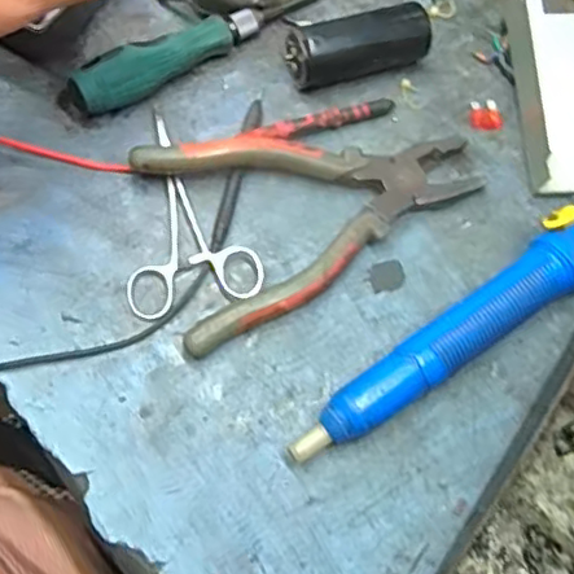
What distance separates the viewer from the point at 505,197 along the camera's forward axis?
1.413 feet

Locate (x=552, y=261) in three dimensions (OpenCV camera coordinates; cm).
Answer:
(13.6, -1.4, 37.9)

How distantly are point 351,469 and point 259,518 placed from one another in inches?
1.96

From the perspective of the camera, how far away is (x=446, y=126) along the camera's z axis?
445mm

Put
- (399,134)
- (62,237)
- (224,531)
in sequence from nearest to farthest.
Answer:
(224,531)
(62,237)
(399,134)

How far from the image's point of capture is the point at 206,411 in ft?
1.217

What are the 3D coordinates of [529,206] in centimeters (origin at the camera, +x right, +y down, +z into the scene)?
(14.1, -4.7, 43.0)

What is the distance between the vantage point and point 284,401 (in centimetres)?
37.7

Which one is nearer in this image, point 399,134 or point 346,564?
point 346,564

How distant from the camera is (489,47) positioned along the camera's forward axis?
18.24 inches

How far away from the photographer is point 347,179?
41.5 centimetres

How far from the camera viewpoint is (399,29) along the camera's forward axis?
1.409 feet

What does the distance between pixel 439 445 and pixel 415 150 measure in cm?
16.2

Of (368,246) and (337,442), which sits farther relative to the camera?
(368,246)

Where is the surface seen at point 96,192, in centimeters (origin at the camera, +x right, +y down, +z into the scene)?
(-10.6, -5.3, 40.6)

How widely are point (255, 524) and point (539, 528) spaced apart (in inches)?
5.18

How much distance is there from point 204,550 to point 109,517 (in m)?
0.046

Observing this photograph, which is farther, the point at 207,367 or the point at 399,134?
the point at 399,134

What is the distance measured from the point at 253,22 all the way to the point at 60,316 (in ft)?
0.692

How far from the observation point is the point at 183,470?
0.360 meters

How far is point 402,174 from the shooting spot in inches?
16.20

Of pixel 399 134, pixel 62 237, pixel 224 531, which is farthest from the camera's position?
pixel 399 134

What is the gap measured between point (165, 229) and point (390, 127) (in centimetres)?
15.0
